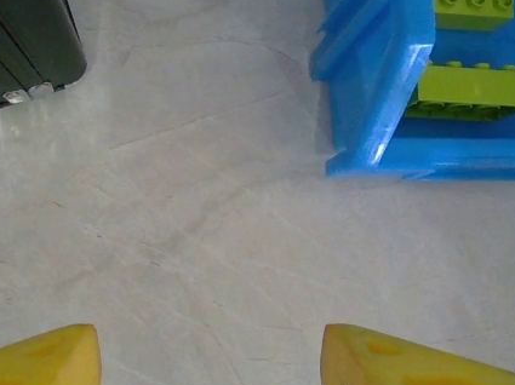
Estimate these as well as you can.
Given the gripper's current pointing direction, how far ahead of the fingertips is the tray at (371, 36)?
Roughly 5.0 in.
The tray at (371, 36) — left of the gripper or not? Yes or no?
No
